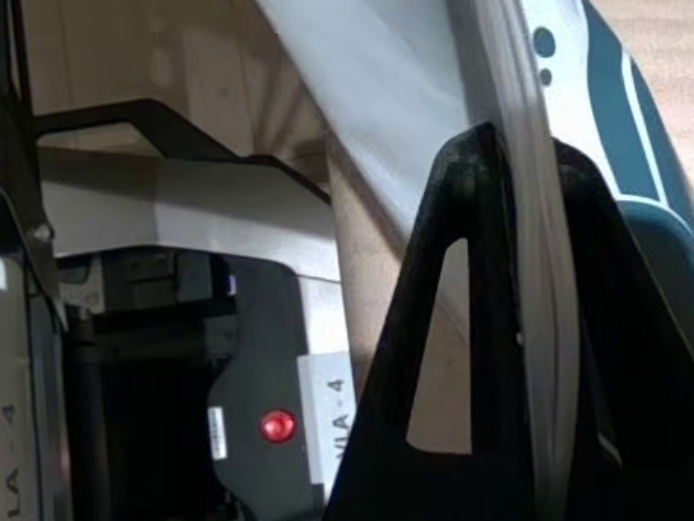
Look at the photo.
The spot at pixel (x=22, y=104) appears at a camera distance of 503 mm.
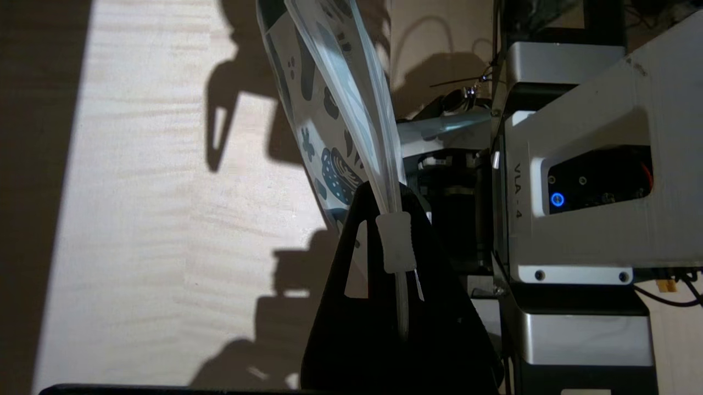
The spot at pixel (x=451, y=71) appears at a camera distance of 1099 mm.
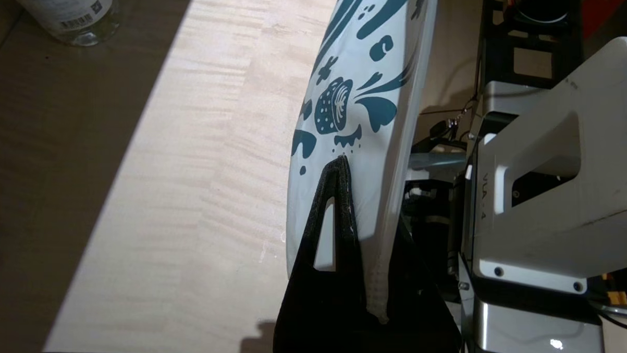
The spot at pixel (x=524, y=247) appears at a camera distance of 334 mm.
